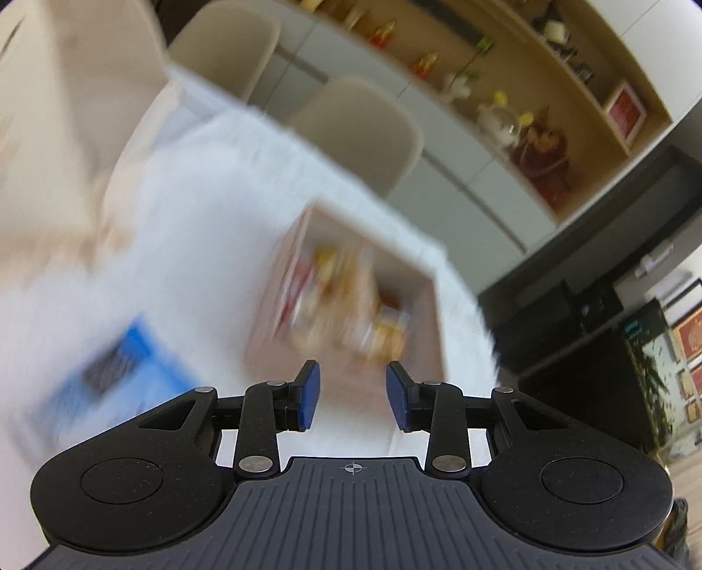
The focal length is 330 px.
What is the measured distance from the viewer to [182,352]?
24.8 cm

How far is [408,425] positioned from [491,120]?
136.7 centimetres

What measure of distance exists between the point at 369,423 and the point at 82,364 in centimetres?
27.6

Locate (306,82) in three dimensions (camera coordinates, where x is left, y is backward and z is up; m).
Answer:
(0.171, -1.053, 0.787)

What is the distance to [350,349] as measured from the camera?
27.3 cm

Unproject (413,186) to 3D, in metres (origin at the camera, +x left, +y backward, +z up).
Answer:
(-0.247, -1.238, 0.415)

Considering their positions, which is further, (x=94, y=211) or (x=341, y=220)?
(x=341, y=220)

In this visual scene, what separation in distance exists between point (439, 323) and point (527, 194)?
1.04 meters

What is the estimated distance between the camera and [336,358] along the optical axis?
0.27m

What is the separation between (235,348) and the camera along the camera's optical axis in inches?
11.10

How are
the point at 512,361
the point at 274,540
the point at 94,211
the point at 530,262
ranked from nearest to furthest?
the point at 274,540 → the point at 94,211 → the point at 512,361 → the point at 530,262

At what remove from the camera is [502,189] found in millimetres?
1154

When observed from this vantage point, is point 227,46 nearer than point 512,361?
Yes

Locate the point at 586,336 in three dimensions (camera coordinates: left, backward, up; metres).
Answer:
(-1.577, -1.781, -0.304)

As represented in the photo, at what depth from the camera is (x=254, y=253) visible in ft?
1.17

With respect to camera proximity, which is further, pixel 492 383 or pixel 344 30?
pixel 344 30

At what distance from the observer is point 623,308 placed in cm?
158.3

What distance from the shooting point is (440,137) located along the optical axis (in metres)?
1.10

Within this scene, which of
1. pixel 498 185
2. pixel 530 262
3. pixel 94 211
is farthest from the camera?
pixel 530 262

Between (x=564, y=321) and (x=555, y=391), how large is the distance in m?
0.48

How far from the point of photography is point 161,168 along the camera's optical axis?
333 millimetres

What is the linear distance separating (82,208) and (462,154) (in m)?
1.20

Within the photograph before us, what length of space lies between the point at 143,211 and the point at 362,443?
1.087 ft
